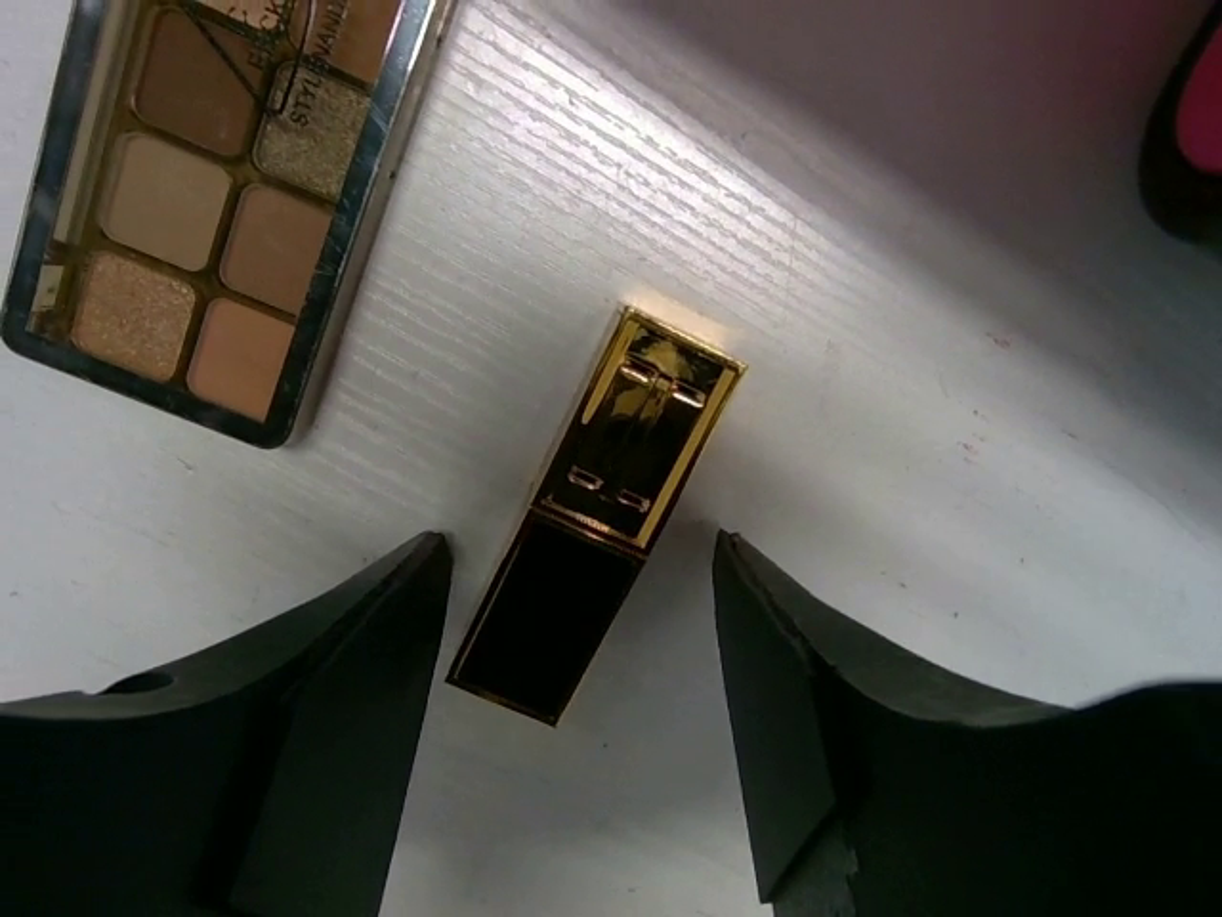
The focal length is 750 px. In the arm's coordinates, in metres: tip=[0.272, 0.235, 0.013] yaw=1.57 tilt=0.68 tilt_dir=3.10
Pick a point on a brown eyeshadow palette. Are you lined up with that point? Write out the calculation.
Brown eyeshadow palette: pixel (226, 134)
Where the gripper would land if lowered straight down: (579, 553)
Gap right in the picture: about -0.059 m
Gap up in the picture: about 0.077 m
Picture right, in the arm's axes = (cos(yaw), sin(yaw)) = (cos(1.57), sin(1.57)) = (0.001, 1.000)
Picture up, in the arm's axes = (-sin(yaw), cos(yaw)) = (-1.000, 0.001)
Move = gap right * picture right + gap up * picture up = -0.059 * (0.001, 1.000) + 0.077 * (-1.000, 0.001) = (-0.077, -0.059) m
Target = tip + move = (0.272, 0.235) + (-0.077, -0.059) = (0.195, 0.176) m
Length of the move = sqrt((-0.077)^2 + (-0.059)^2) = 0.097 m
Lined up (within 0.02 m)? 0.097 >= 0.02, so no
